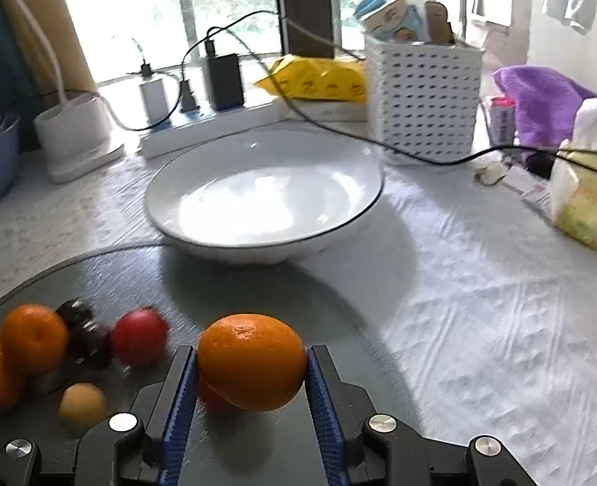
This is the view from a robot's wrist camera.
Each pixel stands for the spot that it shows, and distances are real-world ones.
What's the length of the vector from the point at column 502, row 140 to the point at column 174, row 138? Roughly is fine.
Just about 36 cm.
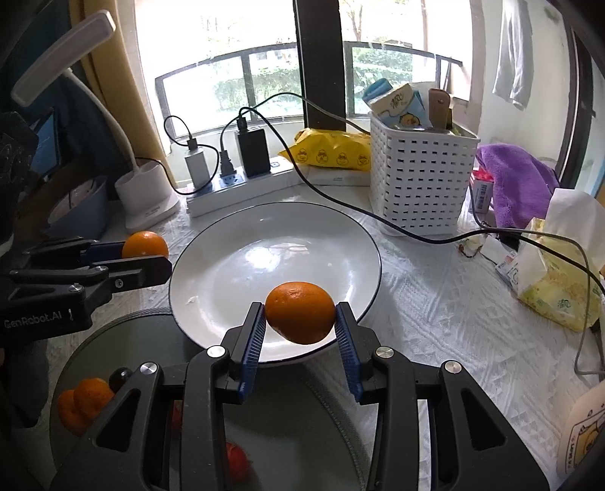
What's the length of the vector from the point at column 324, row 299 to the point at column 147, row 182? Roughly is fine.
Just about 34 cm.
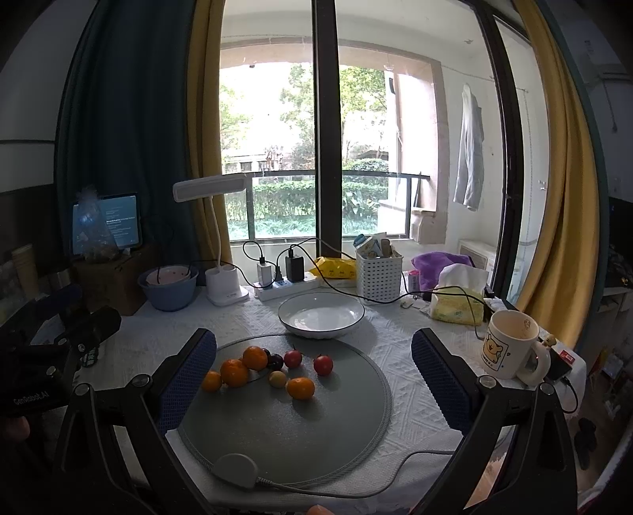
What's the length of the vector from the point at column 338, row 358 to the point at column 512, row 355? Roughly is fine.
Just about 29 cm.
